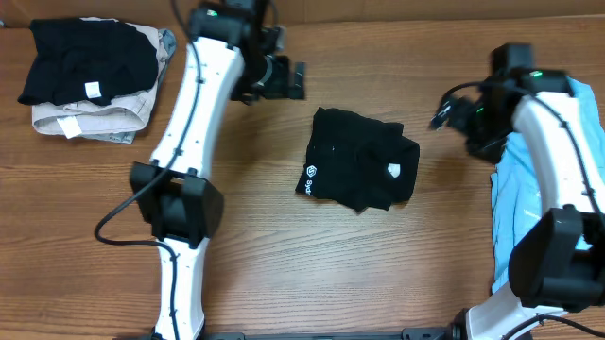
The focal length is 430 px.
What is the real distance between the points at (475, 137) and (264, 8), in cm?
40.6
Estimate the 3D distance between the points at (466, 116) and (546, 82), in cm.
18.6
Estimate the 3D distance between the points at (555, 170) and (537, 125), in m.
0.075
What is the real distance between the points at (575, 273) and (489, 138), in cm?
30.1
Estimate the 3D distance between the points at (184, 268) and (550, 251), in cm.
44.8
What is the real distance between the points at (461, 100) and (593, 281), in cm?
37.2
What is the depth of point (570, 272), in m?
0.467
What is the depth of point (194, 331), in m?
0.665
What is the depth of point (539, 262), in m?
0.456
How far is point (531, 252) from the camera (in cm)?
47.4
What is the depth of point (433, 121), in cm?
75.7
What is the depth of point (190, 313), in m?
0.645
